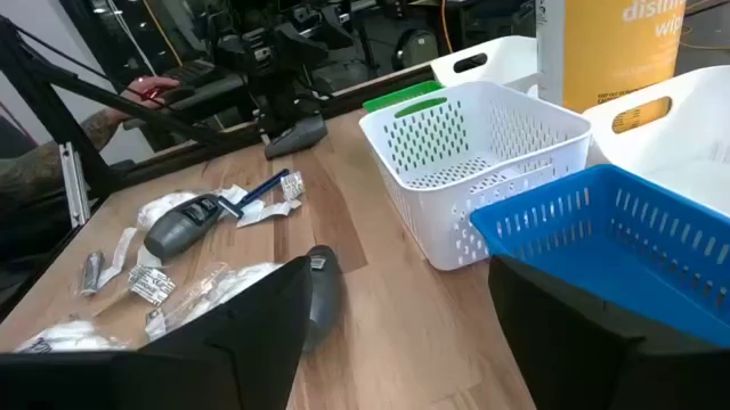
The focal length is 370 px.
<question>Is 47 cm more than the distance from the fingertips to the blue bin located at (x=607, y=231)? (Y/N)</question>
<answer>Y</answer>
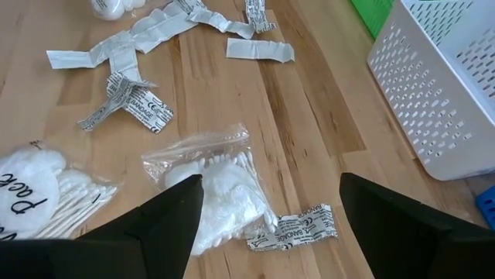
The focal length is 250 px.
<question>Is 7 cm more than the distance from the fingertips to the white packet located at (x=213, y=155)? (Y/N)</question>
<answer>N</answer>
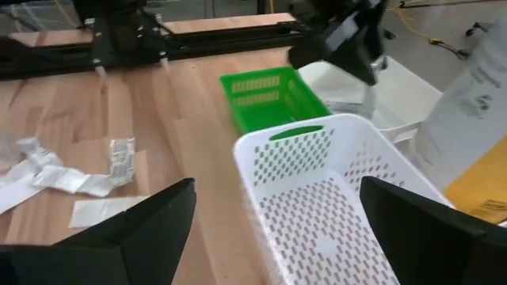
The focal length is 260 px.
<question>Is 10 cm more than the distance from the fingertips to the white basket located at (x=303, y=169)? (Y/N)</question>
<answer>N</answer>
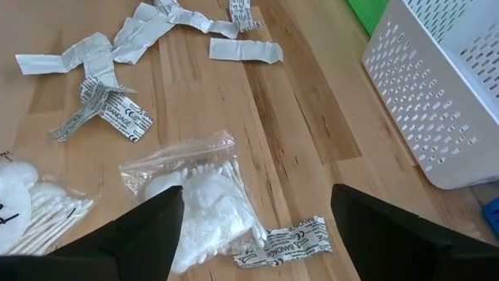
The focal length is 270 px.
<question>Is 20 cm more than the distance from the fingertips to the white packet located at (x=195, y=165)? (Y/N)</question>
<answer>Y</answer>
